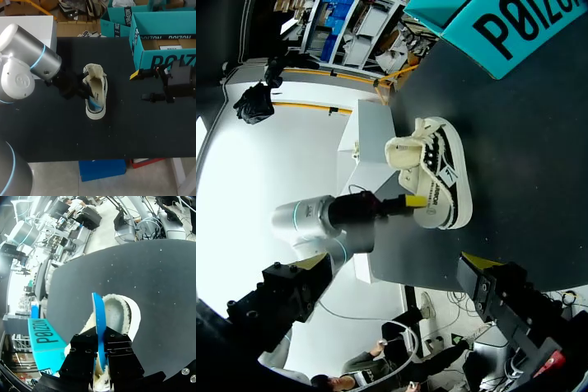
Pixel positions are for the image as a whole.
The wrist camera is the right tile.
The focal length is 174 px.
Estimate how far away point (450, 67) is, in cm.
34.4
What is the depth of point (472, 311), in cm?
104.3
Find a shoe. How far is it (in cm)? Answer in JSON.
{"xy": [437, 176], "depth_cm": 29.7}
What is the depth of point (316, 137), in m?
1.723
